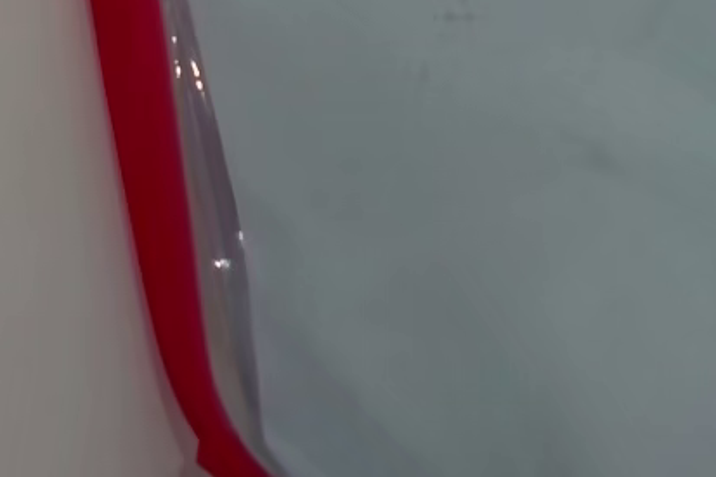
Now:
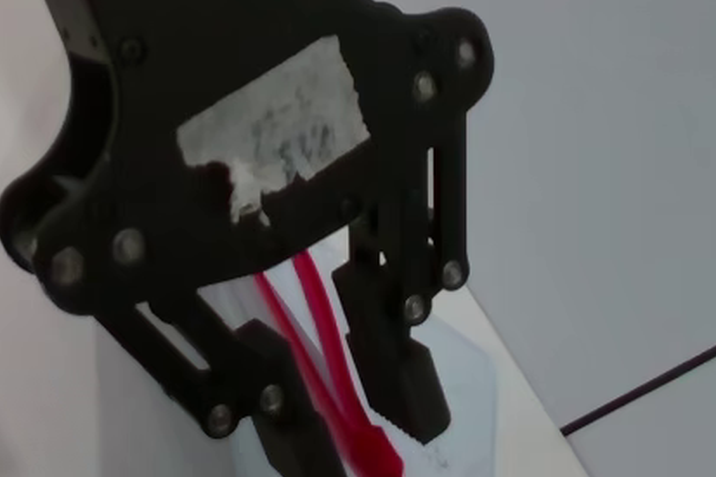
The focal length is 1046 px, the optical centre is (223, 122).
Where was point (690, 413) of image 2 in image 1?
out of view
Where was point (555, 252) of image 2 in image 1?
out of view
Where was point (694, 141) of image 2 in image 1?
out of view
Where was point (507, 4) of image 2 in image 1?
out of view
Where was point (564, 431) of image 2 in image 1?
out of view
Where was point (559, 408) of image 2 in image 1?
out of view
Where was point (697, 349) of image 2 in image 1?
out of view
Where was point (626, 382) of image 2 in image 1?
out of view
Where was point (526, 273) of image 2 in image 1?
out of view
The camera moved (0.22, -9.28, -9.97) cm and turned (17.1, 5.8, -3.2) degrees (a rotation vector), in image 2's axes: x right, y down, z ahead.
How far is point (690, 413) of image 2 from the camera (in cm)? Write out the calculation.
Match in image 1: out of view, so can't triangulate
Depth by eye ≈ 43.2 cm
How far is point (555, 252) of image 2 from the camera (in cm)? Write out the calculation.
Match in image 1: out of view, so can't triangulate
Depth by eye ≈ 46.1 cm
